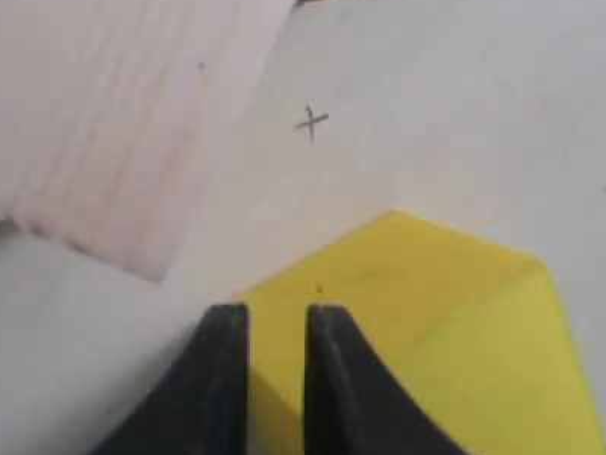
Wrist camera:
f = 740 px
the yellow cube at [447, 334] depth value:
14.9 centimetres
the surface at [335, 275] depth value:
18.5 centimetres
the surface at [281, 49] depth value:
18.7 centimetres
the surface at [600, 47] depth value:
23.0 centimetres
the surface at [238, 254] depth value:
19.3 centimetres
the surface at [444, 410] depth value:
15.2 centimetres
